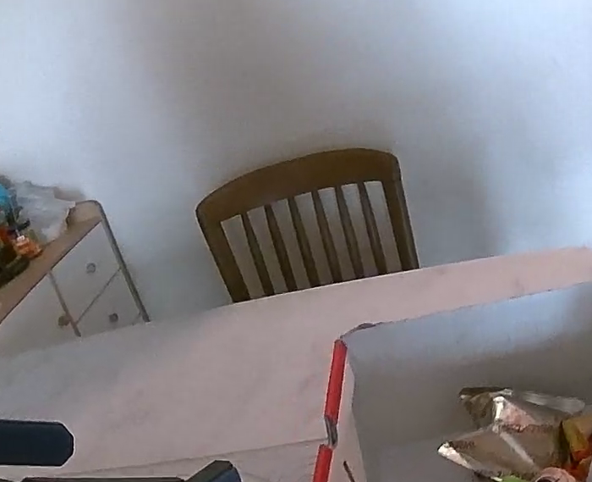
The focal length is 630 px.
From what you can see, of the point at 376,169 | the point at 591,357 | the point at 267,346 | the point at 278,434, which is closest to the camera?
the point at 591,357

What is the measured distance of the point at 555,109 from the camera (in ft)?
4.237

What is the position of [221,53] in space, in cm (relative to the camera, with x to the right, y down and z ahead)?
(-17.6, -41.2, 135.1)

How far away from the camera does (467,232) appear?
1.425 m

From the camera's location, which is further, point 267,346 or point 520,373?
point 267,346

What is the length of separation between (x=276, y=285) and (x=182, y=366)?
2.409ft

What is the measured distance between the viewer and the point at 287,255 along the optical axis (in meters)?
1.422

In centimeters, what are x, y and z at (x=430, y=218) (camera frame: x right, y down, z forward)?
(30.6, -5.2, 142.6)

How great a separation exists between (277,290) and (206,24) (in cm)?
61.9

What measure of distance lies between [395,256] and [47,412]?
85.7 centimetres

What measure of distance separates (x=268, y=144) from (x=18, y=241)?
2.013 ft

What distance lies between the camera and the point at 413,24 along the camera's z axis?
1270 millimetres

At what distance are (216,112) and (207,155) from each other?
10.3cm

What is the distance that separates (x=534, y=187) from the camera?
53.66 inches

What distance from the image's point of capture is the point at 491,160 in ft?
4.447

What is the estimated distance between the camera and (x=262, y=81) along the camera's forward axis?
4.466ft

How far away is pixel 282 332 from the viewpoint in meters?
0.714

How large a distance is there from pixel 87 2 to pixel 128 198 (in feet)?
1.593

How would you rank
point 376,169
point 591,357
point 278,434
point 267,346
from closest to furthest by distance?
point 591,357
point 278,434
point 267,346
point 376,169

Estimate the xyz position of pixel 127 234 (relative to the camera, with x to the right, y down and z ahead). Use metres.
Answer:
(-0.427, -0.024, 1.552)

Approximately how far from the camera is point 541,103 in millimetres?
1292

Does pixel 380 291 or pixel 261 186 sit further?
pixel 261 186
